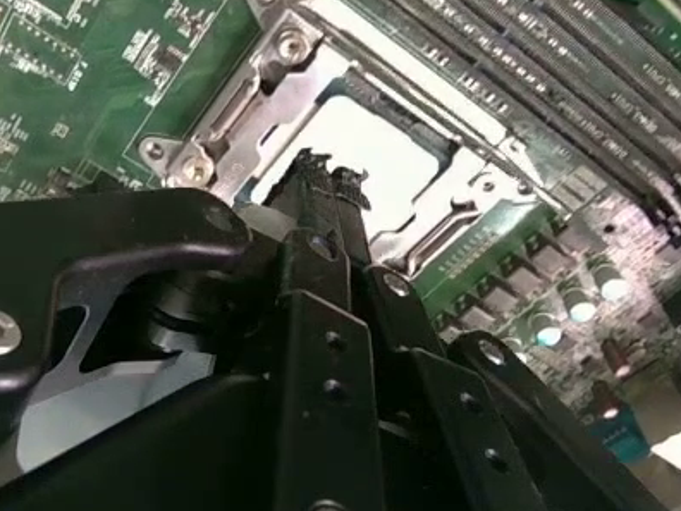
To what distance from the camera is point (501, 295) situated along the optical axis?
224mm

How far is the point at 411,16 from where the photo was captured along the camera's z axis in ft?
0.566

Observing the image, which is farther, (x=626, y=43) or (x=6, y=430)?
(x=626, y=43)

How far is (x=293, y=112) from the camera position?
0.181 metres

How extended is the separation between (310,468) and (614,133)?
15.6cm

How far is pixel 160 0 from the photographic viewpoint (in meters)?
0.169

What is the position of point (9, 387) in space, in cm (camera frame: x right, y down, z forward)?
(-3.2, 1.3, 6.4)

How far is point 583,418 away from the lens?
0.270m

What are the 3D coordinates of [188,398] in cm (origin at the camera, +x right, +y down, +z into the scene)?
(-1.8, 1.7, 7.9)

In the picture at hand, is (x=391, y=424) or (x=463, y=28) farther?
(x=463, y=28)

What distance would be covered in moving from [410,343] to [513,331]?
14.0 centimetres

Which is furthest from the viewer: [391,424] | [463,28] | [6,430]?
[463,28]

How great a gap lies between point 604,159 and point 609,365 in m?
0.080

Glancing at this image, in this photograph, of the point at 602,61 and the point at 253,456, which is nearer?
the point at 253,456

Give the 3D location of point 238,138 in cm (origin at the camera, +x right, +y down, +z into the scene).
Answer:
(-2.8, -3.2, 18.5)

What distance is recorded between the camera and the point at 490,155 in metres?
0.197

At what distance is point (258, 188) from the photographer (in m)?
0.195

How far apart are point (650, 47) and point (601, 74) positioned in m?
0.013

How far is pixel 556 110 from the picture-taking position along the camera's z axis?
0.190m

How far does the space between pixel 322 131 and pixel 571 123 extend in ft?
0.224

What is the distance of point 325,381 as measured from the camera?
0.275ft

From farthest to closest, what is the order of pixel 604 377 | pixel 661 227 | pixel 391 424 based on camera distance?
pixel 604 377, pixel 661 227, pixel 391 424

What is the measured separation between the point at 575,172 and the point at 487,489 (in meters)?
0.144
